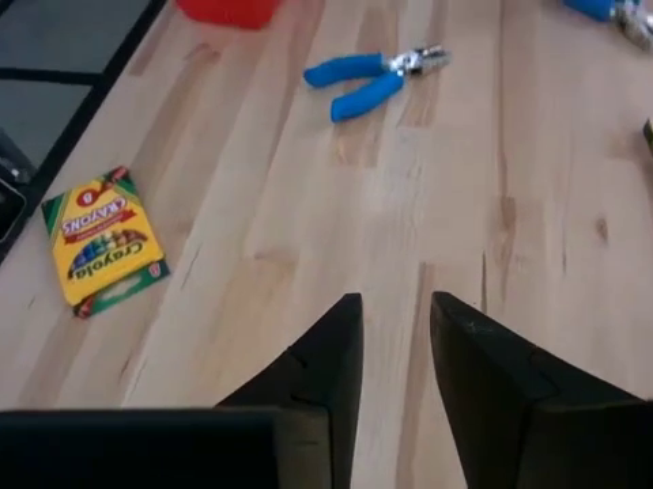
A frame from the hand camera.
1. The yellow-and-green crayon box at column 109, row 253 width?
7.2cm
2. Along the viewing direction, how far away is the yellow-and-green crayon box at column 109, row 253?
32.9cm
